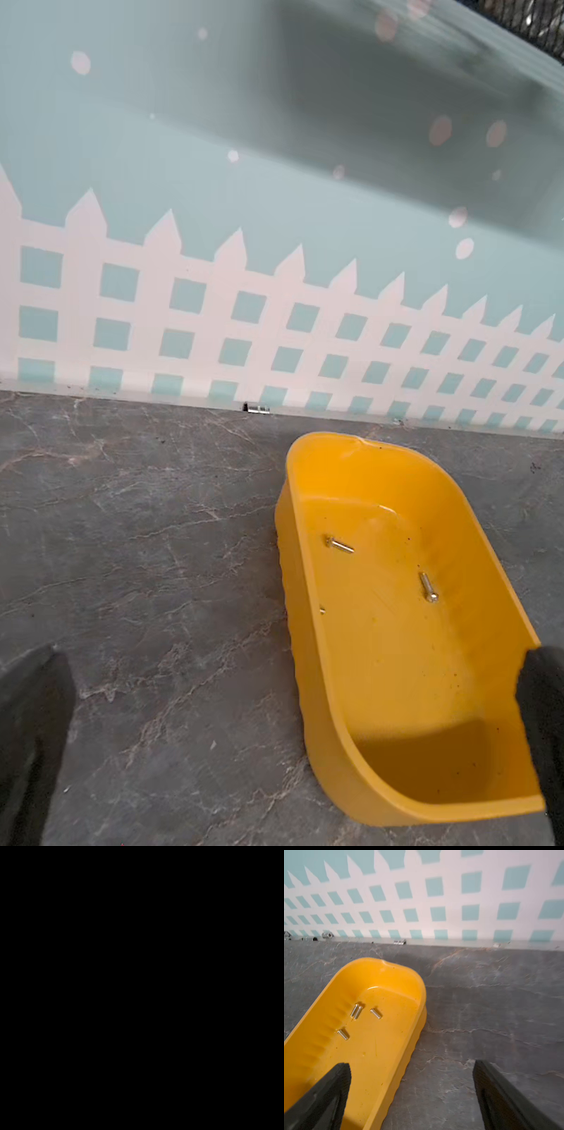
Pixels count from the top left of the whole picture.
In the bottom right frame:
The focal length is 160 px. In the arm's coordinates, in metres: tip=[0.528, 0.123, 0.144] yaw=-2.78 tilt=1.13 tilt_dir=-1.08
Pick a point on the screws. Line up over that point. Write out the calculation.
Screws: pixel (357, 1012)
Going straight down, the gripper lands at: (439, 1094)
Offset right in the picture ≈ -0.137 m
Offset up in the picture ≈ 0.119 m
Picture right, in the arm's axes = (cos(yaw), sin(yaw)) = (cos(-2.78), sin(-2.78)) = (-0.935, -0.354)
Picture up, in the arm's axes = (-sin(yaw), cos(yaw)) = (0.354, -0.935)
Move = offset right · picture right + offset up · picture up = -0.137 · (-0.935, -0.354) + 0.119 · (0.354, -0.935) = (0.170, -0.063) m
Target = tip + move = (0.528, 0.123) + (0.170, -0.063) = (0.698, 0.060) m
Length of the move = √(0.170² + (-0.063)²) = 0.181 m
Lined up before the move (within 0.02 m)? 0.181 ≥ 0.02, so no
